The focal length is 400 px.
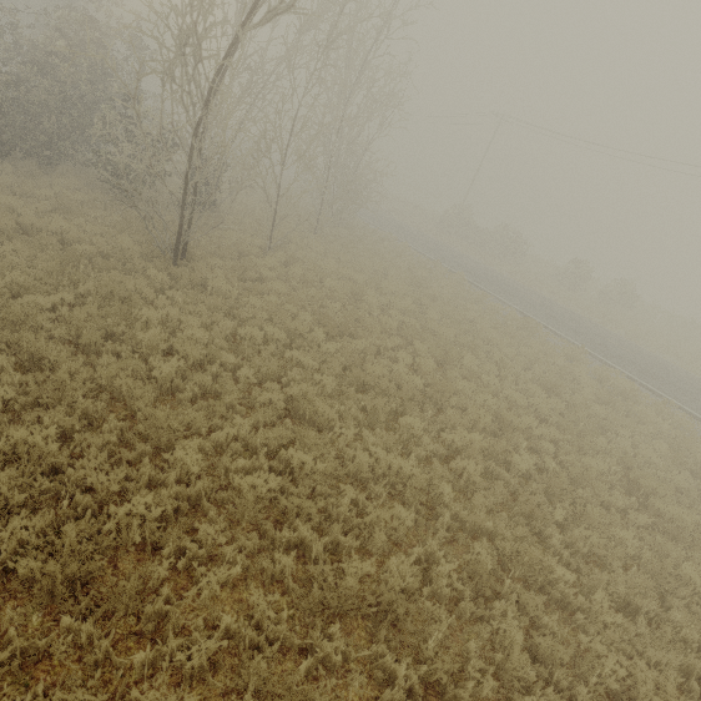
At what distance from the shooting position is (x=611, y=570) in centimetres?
680

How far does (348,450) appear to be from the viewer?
6.96 metres

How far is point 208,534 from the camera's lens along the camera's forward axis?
525 centimetres

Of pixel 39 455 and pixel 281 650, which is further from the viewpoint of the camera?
pixel 39 455

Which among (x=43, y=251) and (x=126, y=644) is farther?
(x=43, y=251)

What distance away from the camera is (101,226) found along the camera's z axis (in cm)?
1265

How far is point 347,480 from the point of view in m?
6.93

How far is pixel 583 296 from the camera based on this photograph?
3327cm

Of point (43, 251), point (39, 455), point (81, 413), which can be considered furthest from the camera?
point (43, 251)

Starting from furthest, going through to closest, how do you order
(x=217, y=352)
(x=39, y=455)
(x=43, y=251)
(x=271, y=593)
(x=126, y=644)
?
(x=43, y=251), (x=217, y=352), (x=39, y=455), (x=271, y=593), (x=126, y=644)

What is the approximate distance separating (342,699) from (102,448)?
450cm

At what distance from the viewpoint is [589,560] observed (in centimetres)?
689

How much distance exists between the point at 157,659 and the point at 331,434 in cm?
421

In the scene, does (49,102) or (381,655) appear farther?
(49,102)

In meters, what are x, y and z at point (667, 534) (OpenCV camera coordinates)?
(6.44, 3.74, 8.16)

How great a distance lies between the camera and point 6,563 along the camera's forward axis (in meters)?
4.07

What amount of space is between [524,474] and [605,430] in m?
5.08

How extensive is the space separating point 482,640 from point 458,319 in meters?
12.4

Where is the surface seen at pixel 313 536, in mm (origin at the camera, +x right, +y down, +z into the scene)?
(-498, 2505, 5313)

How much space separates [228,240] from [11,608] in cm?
1436

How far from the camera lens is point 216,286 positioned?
11.7 meters

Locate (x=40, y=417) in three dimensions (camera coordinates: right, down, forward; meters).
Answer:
(-4.76, 1.03, 6.04)

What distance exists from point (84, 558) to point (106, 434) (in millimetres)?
2013
